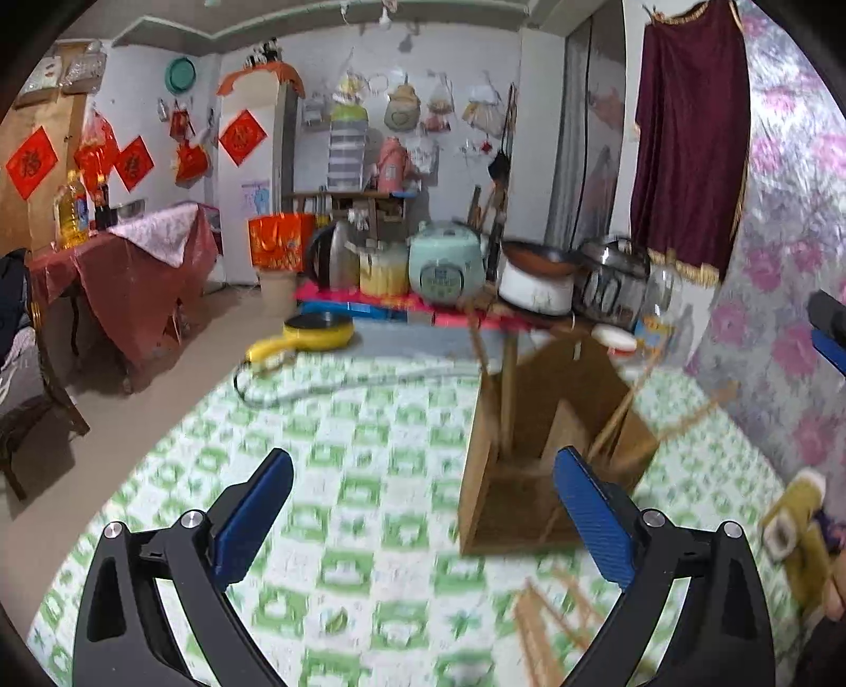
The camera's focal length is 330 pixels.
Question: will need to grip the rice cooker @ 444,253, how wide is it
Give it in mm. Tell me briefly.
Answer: Measured across, the rice cooker @ 444,253 comes to 200 millimetres.

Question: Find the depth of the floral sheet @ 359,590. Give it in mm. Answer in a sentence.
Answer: From the lens, the floral sheet @ 359,590 is about 209 millimetres away.

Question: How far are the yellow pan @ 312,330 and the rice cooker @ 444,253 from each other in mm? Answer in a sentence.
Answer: From the yellow pan @ 312,330 to the rice cooker @ 444,253 it is 397 millimetres.

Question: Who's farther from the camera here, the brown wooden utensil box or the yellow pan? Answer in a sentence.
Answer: Of the brown wooden utensil box and the yellow pan, the more distant from the viewpoint is the yellow pan.

